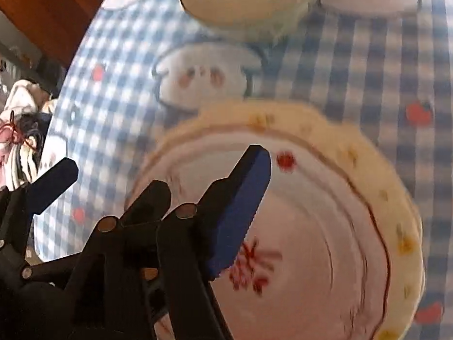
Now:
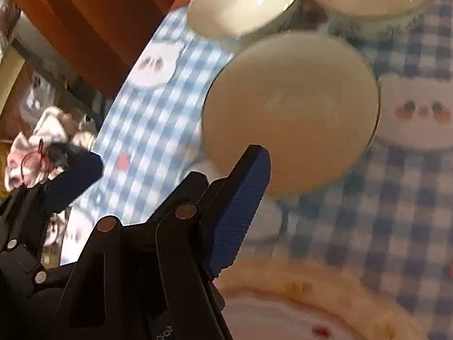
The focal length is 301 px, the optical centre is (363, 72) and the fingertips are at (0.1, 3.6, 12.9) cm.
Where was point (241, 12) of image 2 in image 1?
out of view
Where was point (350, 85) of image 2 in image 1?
out of view
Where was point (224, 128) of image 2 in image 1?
out of view
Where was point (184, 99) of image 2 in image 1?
[157, 6]
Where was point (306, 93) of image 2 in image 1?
out of view
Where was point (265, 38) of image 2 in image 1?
out of view
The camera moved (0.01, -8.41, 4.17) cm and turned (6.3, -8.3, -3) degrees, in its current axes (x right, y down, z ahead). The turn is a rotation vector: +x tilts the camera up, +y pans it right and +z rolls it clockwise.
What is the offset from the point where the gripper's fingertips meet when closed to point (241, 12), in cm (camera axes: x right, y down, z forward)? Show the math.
In image 1: out of view, so can't triangulate
Depth ~ 31.0 cm
Right of the camera ~ -13.5 cm
Down from the camera ~ -6.6 cm
Offset = (right, down, depth) - fingertips = (-13.5, -6.6, 31.0) - (0.1, 3.6, 12.9) = (-13.6, -10.2, 18.1) cm
Between the fingers? no
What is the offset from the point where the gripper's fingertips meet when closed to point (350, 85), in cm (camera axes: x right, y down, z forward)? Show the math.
In image 1: out of view, so can't triangulate
Depth ~ 20.9 cm
Right of the camera = (x - centre x) * depth / focal length = (350 - 363) * 20.9 / 301 = -0.9 cm
Down from the camera = (y - centre y) * depth / focal length = (85 - 72) * 20.9 / 301 = 0.9 cm
Offset = (right, down, depth) - fingertips = (-0.9, 0.9, 20.9) - (0.1, 3.6, 12.9) = (-1.0, -2.7, 8.0) cm
Between the fingers? no
